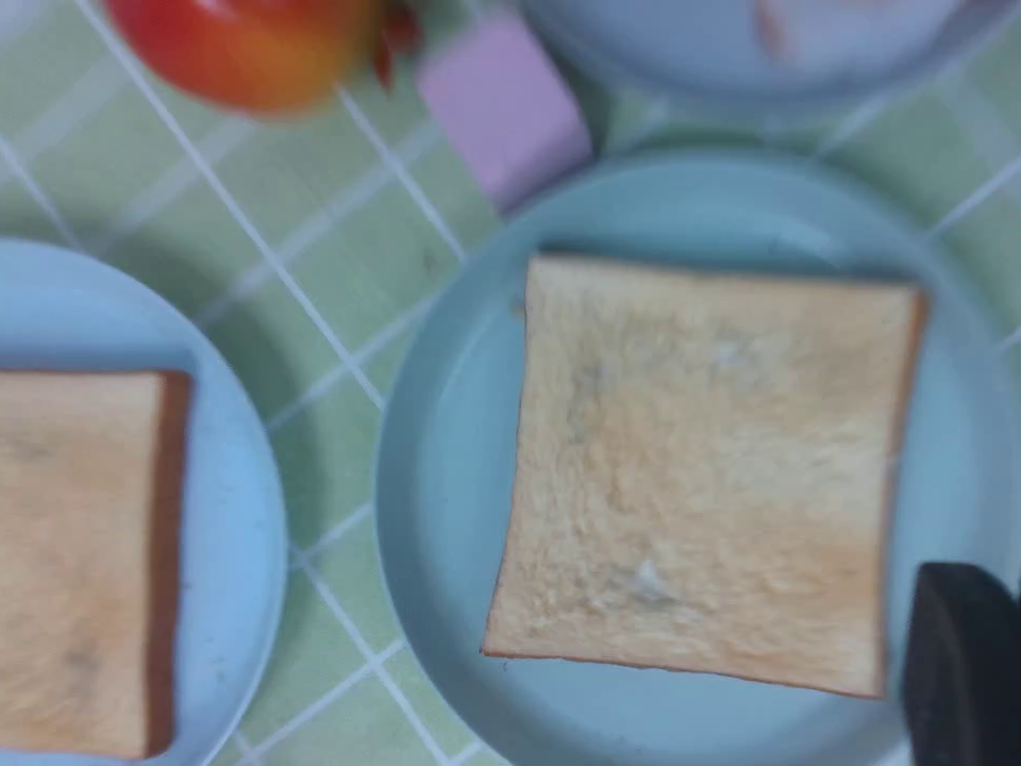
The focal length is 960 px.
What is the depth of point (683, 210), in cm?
29.4
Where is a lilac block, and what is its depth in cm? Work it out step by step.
Location: (497, 97)
Edge pixels: (459, 40), (553, 180)
Size in pixels = sqrt((553 - 459)^2 + (180 - 40)^2) = 169 px
True size ≈ 4.6 cm
Depth = focal length * true size / size in pixels = 960 * 4.6 / 169 = 26.1 cm
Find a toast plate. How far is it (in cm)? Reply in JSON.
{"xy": [719, 211], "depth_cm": 29.2}
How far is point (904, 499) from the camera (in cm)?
28.8
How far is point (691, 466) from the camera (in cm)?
26.4
